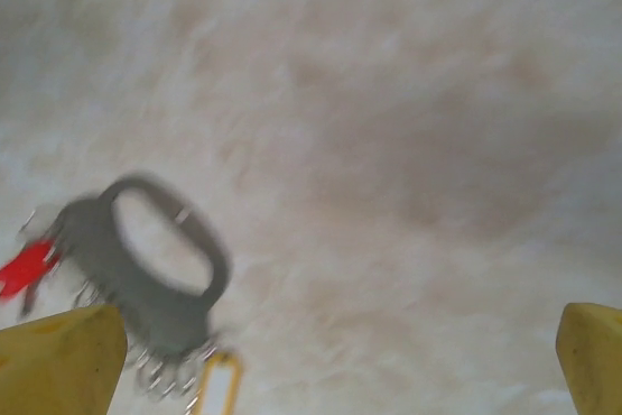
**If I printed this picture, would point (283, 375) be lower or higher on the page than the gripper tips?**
Lower

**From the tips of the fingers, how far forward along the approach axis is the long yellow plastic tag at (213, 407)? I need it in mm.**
102 millimetres

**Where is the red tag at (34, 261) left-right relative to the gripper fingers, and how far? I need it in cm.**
Left 21.5 centimetres

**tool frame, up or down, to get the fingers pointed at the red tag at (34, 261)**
Down

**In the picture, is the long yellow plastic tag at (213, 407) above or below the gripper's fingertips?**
Below

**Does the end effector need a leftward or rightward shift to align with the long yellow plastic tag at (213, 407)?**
Left

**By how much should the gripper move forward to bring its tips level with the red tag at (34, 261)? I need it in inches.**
7.0 inches

